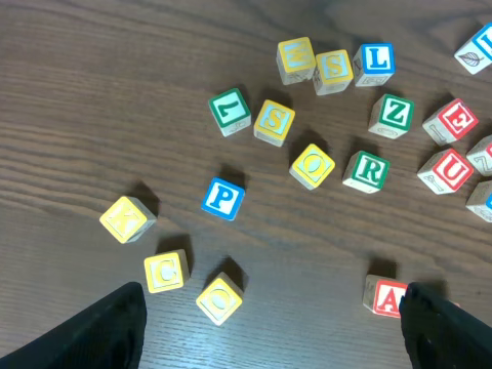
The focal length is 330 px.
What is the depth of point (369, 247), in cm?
32.4
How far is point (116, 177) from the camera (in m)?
0.320
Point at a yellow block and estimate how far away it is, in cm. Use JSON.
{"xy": [333, 62], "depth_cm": 31.0}
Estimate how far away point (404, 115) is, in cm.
30.8
